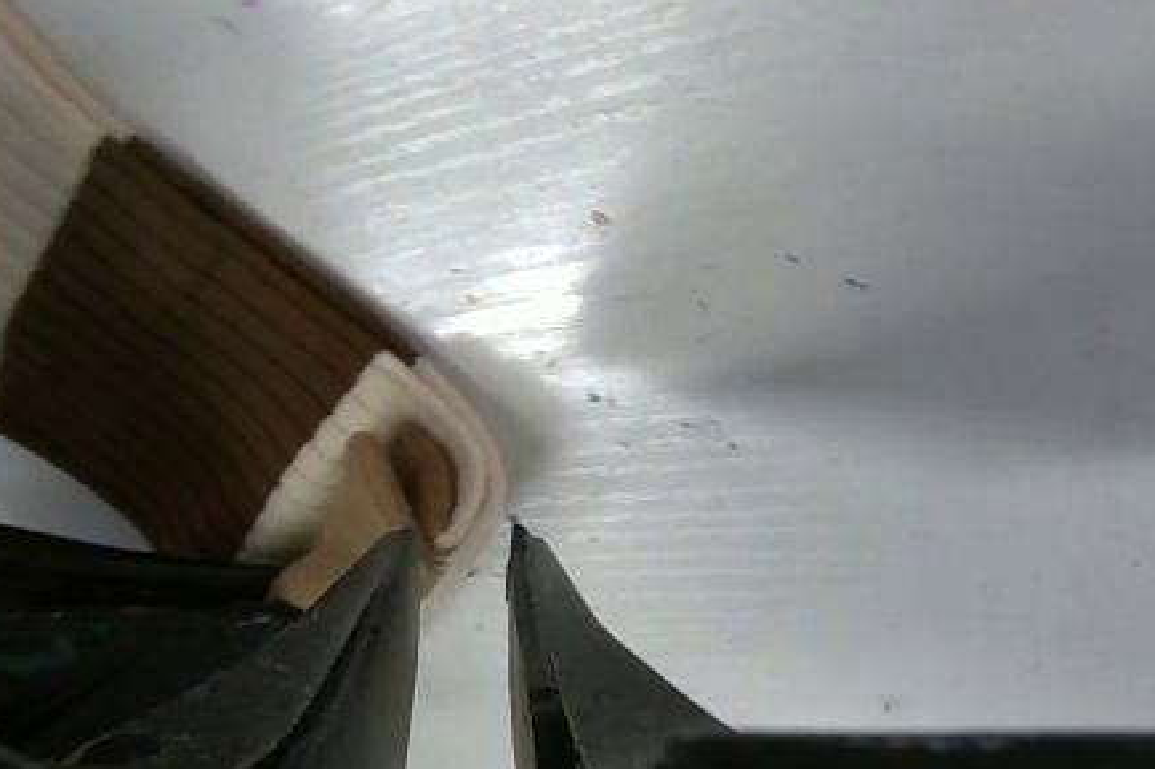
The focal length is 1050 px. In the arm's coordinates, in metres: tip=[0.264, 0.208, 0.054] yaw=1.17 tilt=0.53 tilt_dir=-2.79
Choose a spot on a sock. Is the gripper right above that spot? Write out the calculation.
Sock: at (6, 259)
Where the gripper would land: (564, 427)
Gap right in the picture ≈ -0.114 m
Gap up in the picture ≈ 0.020 m
Picture right, in the arm's axes = (cos(yaw), sin(yaw)) = (cos(1.17), sin(1.17)) = (0.390, 0.921)
Picture up, in the arm's axes = (-sin(yaw), cos(yaw)) = (-0.921, 0.390)
Move = gap right * picture right + gap up * picture up = -0.114 * (0.390, 0.921) + 0.020 * (-0.921, 0.390) = (-0.063, -0.097) m
Goal = tip + move = (0.264, 0.208) + (-0.063, -0.097) = (0.201, 0.111) m
Length of the move = sqrt((-0.063)^2 + (-0.097)^2) = 0.116 m
Lined up (within 0.02 m)? 0.116 >= 0.02, so no
